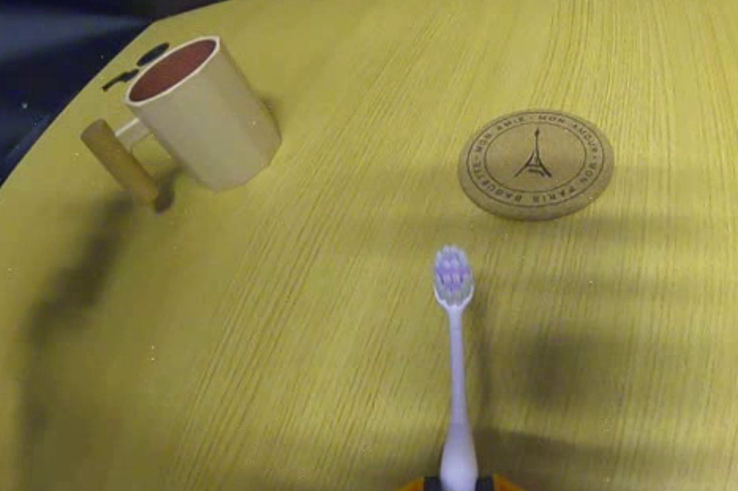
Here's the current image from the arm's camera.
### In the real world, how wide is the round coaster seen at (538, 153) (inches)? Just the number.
3.4

